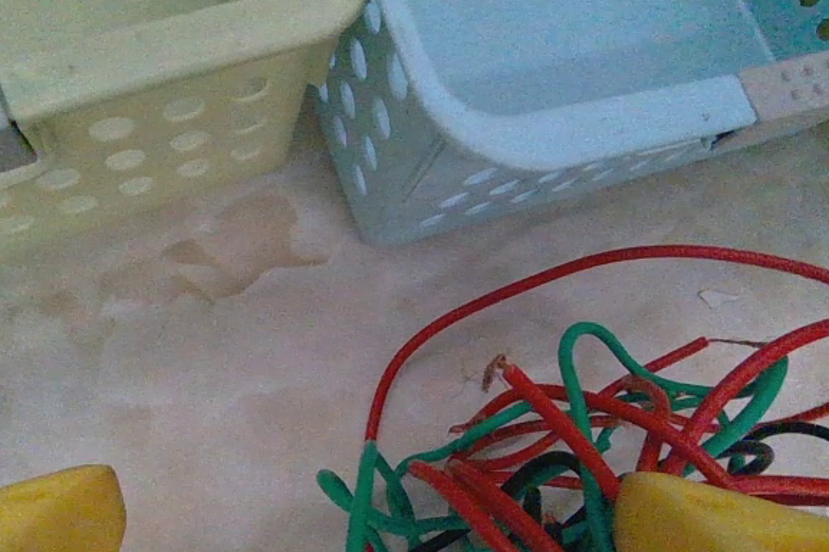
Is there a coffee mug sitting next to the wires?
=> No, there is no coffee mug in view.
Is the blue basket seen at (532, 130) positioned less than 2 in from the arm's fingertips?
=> no
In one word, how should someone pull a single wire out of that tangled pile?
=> Gently
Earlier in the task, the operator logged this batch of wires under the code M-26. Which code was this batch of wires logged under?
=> The batch was logged under the code M-26.
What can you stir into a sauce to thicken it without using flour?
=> A cornstarch slurry
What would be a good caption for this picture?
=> A tangle of red, green and black wires lies near two plastic baskets on a worn, pale surface.
